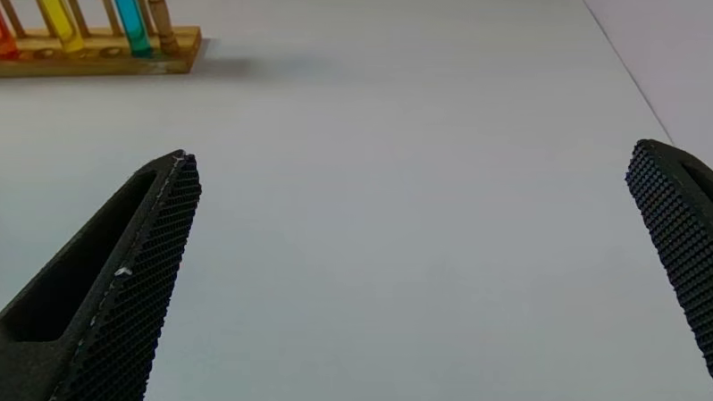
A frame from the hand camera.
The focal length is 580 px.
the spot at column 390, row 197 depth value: 16.1 inches
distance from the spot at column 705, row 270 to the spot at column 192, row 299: 10.9 inches
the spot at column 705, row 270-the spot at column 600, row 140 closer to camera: the spot at column 705, row 270
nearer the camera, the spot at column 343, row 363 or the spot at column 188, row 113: the spot at column 343, row 363
